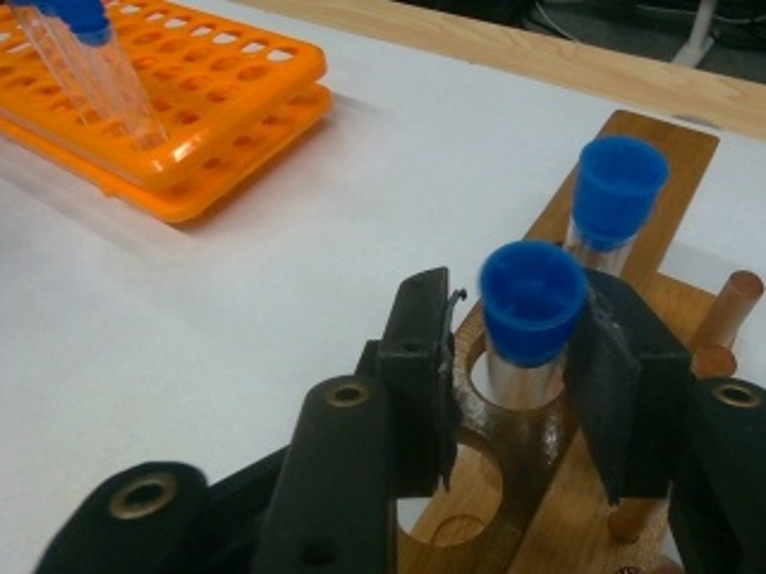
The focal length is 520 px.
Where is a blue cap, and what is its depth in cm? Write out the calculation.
Pixel: (532, 273)
Endpoints: (532, 242), (532, 367)
Apparent span = 367 - 242 = 125 px
Actual span ≈ 1.9 cm
Distance = focal length × actual span / apparent span = 520 × 1.9 / 125 = 7.9 cm
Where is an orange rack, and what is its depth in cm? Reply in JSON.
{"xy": [228, 75], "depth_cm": 27.6}
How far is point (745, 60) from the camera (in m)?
1.50
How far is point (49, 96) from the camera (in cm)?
27.9
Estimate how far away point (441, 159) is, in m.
0.30
